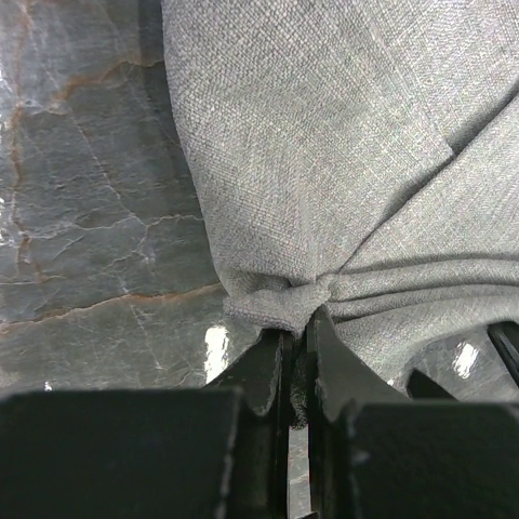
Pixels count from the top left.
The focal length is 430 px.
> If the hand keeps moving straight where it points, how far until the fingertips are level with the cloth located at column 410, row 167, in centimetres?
Approximately 4.7cm
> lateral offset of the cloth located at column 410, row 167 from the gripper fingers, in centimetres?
4.1cm to the right
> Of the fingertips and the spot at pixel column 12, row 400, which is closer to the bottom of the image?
The spot at pixel column 12, row 400
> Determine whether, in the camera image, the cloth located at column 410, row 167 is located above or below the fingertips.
Above
